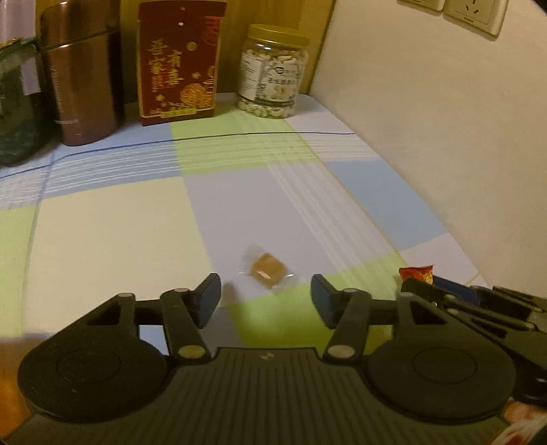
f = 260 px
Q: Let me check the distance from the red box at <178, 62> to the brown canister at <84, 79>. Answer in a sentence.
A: The segment joining the red box at <178, 62> and the brown canister at <84, 79> has a length of 121 mm.
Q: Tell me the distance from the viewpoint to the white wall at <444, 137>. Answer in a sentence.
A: The camera is separated from the white wall at <444, 137> by 261 mm.
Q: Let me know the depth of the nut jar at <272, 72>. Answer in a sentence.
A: In camera coordinates, the nut jar at <272, 72> has a depth of 319 mm.
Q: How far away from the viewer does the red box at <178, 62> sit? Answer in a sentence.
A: From where the picture was taken, the red box at <178, 62> is about 261 mm away.
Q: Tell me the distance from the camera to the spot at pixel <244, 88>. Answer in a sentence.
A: The spot at pixel <244, 88> appears at a camera distance of 352 mm.
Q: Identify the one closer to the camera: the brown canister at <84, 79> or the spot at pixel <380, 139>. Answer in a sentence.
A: When the brown canister at <84, 79> and the spot at pixel <380, 139> are compared by distance to the camera, the closer is the brown canister at <84, 79>.
